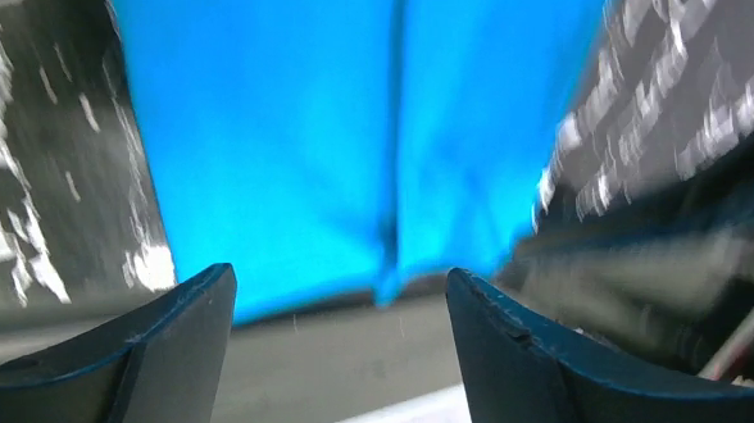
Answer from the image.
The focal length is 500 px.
(1) Current distance from fingertips to the blue cloth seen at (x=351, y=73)?
Solution: 96 millimeters
